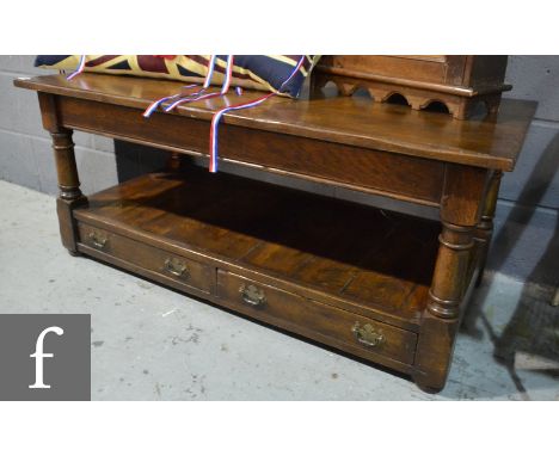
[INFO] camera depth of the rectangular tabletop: 1.79 meters
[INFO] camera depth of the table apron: 1.81 meters
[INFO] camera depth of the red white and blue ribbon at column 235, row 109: 1.84 meters
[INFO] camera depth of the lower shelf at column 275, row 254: 2.06 meters
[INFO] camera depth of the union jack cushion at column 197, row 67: 2.04 meters
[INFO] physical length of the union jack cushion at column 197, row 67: 0.70 meters
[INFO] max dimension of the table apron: 0.88 meters
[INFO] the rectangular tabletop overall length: 1.12 meters
